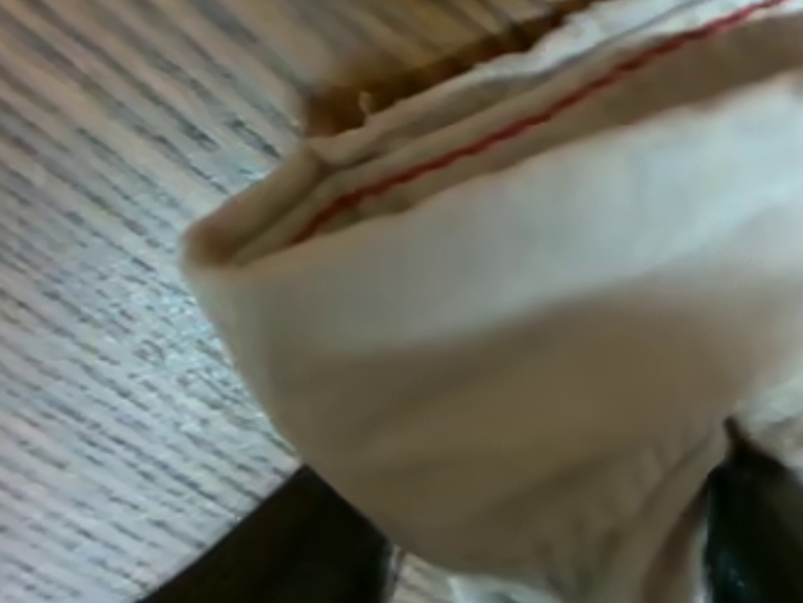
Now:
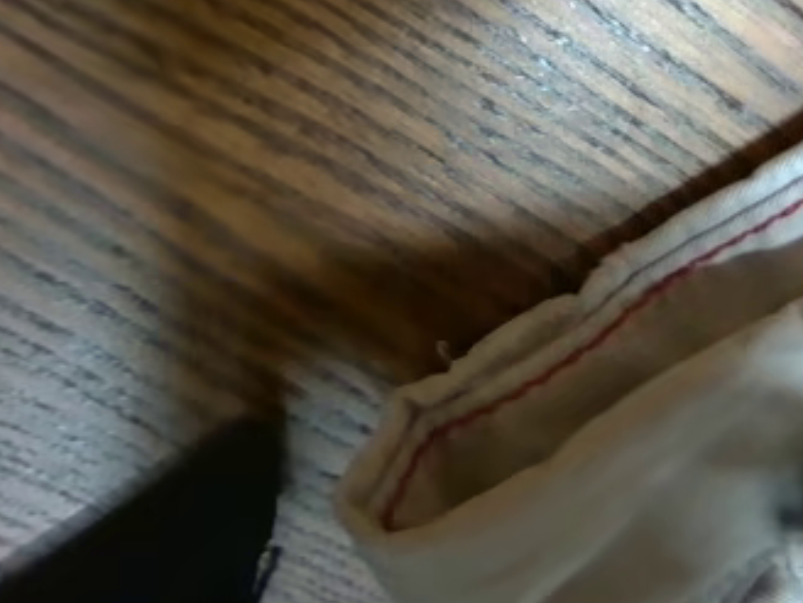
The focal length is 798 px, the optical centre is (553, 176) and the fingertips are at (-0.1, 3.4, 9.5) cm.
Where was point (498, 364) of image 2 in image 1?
[422, 124]
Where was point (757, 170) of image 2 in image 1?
out of view
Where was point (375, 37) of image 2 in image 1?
out of view
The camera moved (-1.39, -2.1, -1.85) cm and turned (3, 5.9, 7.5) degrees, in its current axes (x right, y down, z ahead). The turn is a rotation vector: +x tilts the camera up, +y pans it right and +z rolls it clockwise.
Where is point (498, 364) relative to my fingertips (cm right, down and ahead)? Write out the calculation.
Same point in image 1: (422, 124)
Lens distortion: small
Without the rotation = (422, 124) rotated by (-3, -5.9, -7.5) degrees = (333, 188)
Parallax in y = 188 - 364 = -176 px
Pixels from centre = 188 - 176 = 12 px
Depth = (focal length * move down - pixels from centre * move ahead) / parallax = (798 * (-2.1) - 12 * (-1.85)) / (-176) = (-1675.8 - (-22.2)) / (-176) = -1653.6 / (-176) = 9.4 cm
Right of the camera = (x - centre x) * depth / focal length = (498 - 553) * 9.4 / 798 = -0.6 cm
Down from the camera = (y - centre y) * depth / focal length = (364 - 176) * 9.4 / 798 = 2.2 cm
From the fingertips = (right, down, depth) - fingertips = (-0.6, 2.2, 9.4) - (-0.1, 3.4, 9.5) = (-0.5, -1.2, -0.1) cm
Between the fingers? maybe
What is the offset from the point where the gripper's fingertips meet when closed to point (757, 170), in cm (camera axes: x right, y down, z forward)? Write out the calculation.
Same point in image 1: out of view, so can't triangulate
Depth ~ 9.9 cm
Right of the camera = (x - centre x) * depth / focal length = (757 - 553) * 9.9 / 798 = 2.5 cm
Down from the camera = (y - centre y) * depth / focal length = (170 - 176) * 9.9 / 798 = -0.1 cm
From the fingertips = (right, down, depth) - fingertips = (2.5, -0.1, 9.9) - (-0.1, 3.4, 9.5) = (2.6, -3.5, 0.4) cm
Between the fingers? no
